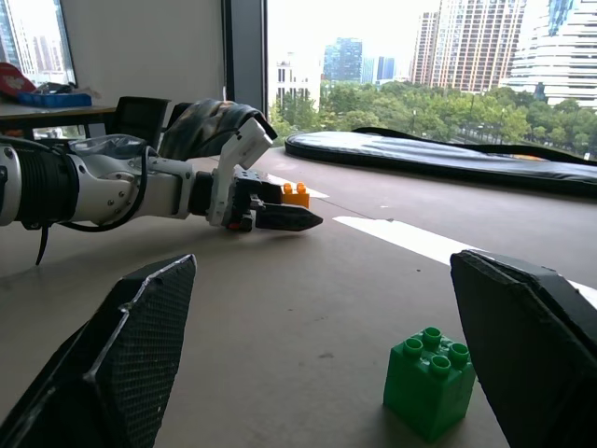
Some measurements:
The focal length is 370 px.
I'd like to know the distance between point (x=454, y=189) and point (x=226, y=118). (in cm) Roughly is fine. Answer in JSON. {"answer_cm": 70}
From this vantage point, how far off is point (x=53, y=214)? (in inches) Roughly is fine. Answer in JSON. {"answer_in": 11}
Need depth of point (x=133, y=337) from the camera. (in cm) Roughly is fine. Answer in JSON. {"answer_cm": 7}
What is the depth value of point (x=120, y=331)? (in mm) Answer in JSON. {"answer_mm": 63}
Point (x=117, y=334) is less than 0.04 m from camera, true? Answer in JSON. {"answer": false}
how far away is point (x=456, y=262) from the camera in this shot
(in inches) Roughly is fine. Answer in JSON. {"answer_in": 4}
